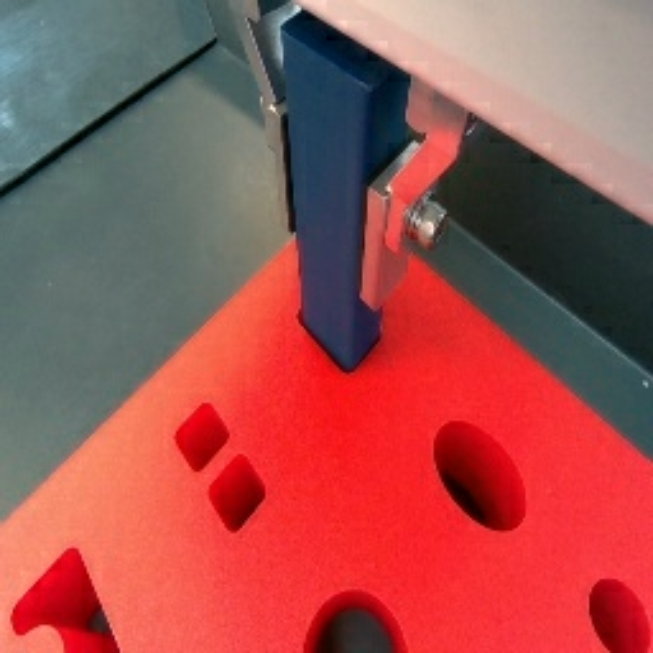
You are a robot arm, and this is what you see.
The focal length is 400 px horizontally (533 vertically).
depth check: the surface at x=284, y=315 beyond the surface at x=136, y=511?
[A] Yes
[B] No
[A] Yes
Compute the depth of the surface at x=103, y=337 in camera coordinates.
[A] 6 inches
[B] 17 inches
[C] 3 inches
[D] 10 inches
[D] 10 inches
Checking: how far is the surface at x=136, y=141 from my camera right now?
[A] 13 inches
[B] 6 inches
[C] 9 inches
[D] 19 inches
[A] 13 inches
In this image, is the surface at x=603, y=618 over 11 inches away from the camera?
[A] Yes
[B] No
[B] No
Tell me the distance from the viewpoint to the surface at x=39, y=628.
[A] 12 inches
[B] 4 inches
[C] 8 inches
[D] 5 inches
[D] 5 inches
Judging from the image, how far is the surface at x=136, y=511 from the surface at x=603, y=618?
[A] 25 inches
[B] 7 inches
[C] 49 inches
[D] 13 inches
[B] 7 inches
2.9 inches: is the surface at x=616, y=618 farther than that from the camera?
[A] No
[B] Yes
[B] Yes
